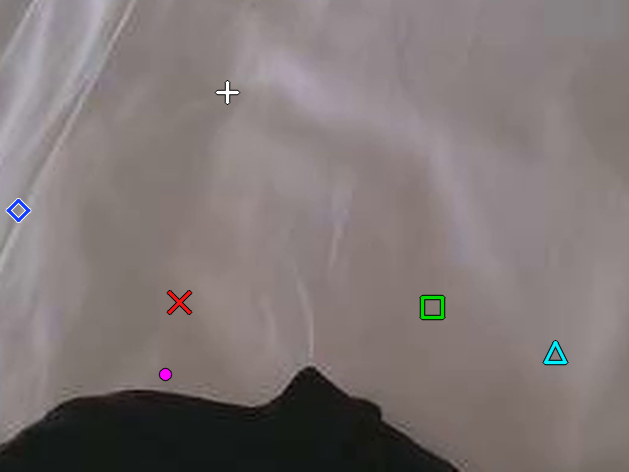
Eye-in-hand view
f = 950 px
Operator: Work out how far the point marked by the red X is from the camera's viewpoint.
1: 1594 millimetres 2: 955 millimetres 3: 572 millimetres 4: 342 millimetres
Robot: 4: 342 millimetres
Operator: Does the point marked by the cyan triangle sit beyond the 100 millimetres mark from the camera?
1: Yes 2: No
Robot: 1: Yes
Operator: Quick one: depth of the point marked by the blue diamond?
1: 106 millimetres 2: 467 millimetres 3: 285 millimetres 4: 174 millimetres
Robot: 2: 467 millimetres
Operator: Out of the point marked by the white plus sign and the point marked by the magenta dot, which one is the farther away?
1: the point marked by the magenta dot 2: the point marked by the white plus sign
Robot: 2: the point marked by the white plus sign
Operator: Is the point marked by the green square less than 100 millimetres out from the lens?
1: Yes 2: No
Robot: 2: No
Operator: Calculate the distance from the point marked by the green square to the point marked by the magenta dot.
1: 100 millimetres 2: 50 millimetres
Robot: 1: 100 millimetres
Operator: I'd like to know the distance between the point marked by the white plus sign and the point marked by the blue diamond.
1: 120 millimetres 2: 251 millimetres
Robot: 1: 120 millimetres
